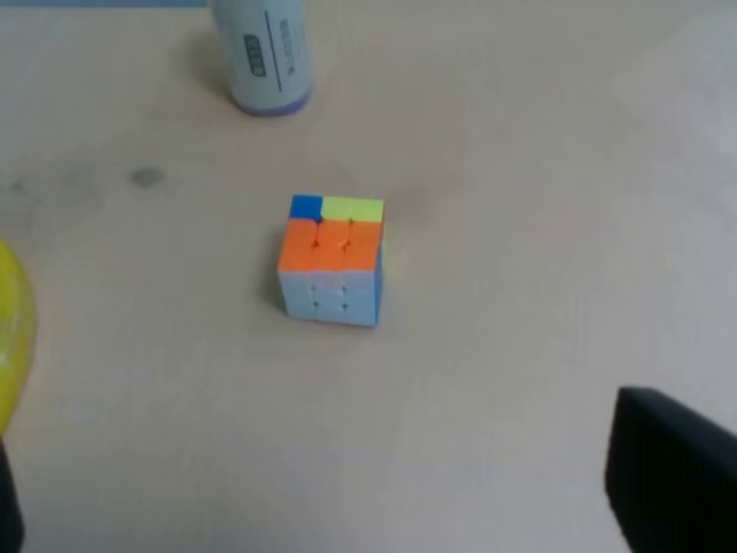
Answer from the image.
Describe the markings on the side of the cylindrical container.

The container has dark printed lettering and a thin dark line running along its pale side.

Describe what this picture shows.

A colorful puzzle cube sits on a pale, lightly stained surface, with a pale cylindrical container behind it, part of a curved yellow object at the left edge, and dark gripper fingers at the lower corners.

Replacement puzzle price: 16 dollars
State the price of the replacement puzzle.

The replacement puzzle costs 16 dollars.

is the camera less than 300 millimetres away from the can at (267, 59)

no

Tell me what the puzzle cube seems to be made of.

The puzzle cube seems to be made of plastic.

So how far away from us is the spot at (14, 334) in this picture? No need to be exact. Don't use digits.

four hundred three millimetres

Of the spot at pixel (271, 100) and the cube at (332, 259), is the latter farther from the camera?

no

